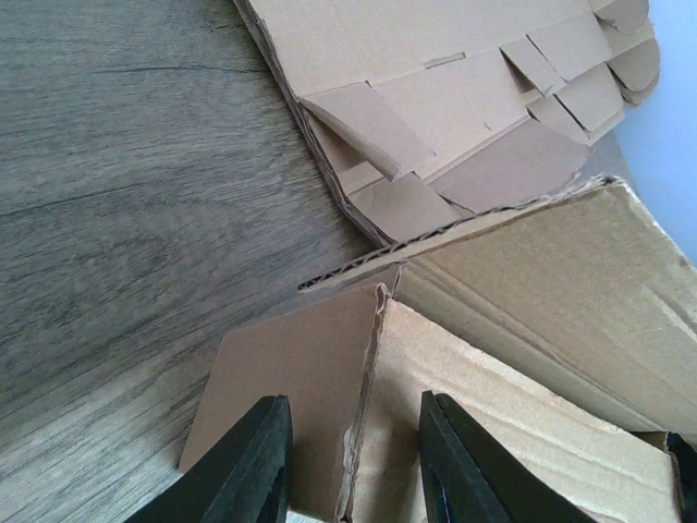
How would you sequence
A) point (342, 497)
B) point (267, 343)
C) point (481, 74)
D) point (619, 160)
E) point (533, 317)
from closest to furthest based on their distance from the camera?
point (342, 497), point (533, 317), point (267, 343), point (481, 74), point (619, 160)

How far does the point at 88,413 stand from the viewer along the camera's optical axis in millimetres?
133

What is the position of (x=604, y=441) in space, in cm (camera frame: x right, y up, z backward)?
(8.4, -5.9, -14.0)

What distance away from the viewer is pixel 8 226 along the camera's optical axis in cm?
13.1

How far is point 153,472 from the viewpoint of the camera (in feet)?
0.460

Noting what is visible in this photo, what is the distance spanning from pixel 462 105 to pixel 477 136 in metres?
0.024

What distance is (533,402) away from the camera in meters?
0.118

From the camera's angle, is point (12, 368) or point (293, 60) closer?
point (12, 368)

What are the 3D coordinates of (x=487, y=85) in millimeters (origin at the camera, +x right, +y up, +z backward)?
(103, 137, -324)

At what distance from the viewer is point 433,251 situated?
0.093 metres

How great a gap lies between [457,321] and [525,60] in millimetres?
341

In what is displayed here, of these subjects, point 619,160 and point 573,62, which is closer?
point 573,62

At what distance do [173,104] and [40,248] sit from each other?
3.03 inches

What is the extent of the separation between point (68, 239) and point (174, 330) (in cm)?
4.6

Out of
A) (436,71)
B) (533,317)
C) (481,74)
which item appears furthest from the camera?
(481,74)

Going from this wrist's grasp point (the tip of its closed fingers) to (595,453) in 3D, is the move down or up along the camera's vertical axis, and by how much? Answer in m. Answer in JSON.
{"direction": "down", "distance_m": 0.026}

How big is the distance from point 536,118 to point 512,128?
0.158 ft

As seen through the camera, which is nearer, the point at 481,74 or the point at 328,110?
the point at 328,110

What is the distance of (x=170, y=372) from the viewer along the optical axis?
150mm

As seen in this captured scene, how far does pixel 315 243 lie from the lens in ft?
0.664

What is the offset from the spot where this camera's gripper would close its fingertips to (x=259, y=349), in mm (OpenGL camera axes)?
(-30, 9, -37)

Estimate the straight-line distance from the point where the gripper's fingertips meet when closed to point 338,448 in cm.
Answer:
1.4

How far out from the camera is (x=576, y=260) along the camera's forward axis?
0.089 metres

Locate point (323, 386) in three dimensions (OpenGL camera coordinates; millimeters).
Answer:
(-7, -27, -96)

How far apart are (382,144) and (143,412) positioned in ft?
0.497

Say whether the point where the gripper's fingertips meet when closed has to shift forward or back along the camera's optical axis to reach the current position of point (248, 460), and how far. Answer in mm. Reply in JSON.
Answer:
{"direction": "back", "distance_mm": 29}

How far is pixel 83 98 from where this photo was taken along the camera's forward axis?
15.3 centimetres
